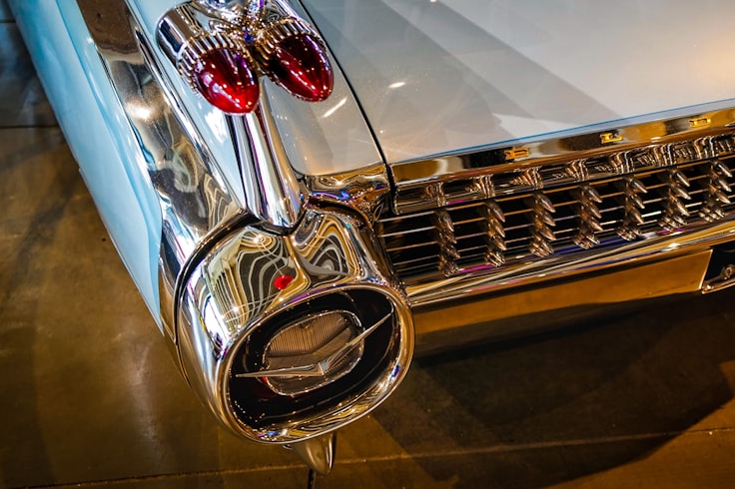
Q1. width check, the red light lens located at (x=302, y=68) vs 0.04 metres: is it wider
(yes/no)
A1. Yes

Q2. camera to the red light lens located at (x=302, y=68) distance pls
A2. About 1.32 metres.

